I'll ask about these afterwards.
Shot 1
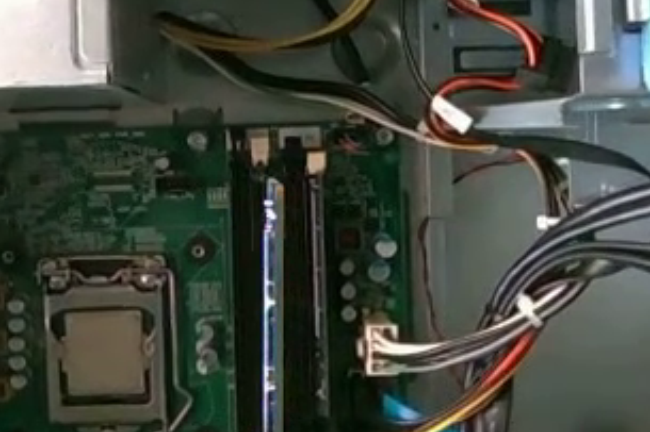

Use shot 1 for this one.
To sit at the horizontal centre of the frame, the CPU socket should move right.
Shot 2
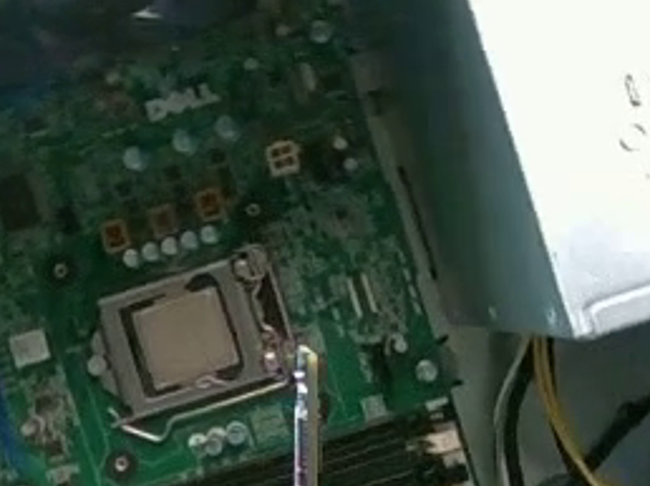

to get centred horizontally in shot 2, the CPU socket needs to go right.
